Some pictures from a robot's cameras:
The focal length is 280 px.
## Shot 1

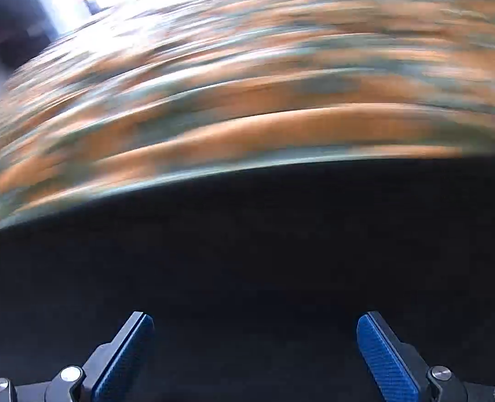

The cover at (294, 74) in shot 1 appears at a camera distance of 189 mm.
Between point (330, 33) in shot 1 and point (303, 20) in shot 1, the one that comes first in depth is point (330, 33) in shot 1.
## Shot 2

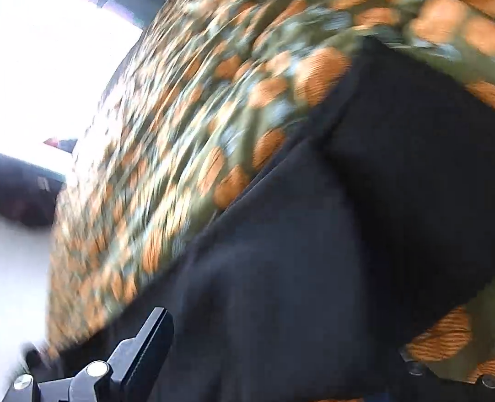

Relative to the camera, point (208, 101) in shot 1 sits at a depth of 189 mm.
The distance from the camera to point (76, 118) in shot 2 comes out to 2813 mm.
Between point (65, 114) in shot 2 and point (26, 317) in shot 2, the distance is 2252 mm.
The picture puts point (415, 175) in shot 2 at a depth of 101 mm.
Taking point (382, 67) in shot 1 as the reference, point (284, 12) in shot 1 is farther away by 123 mm.
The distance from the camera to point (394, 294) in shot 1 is 117 mm.
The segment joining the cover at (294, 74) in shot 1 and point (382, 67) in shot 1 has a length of 67 mm.
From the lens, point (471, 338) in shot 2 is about 74 mm away.
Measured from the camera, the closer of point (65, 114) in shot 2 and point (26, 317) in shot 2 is point (26, 317) in shot 2.
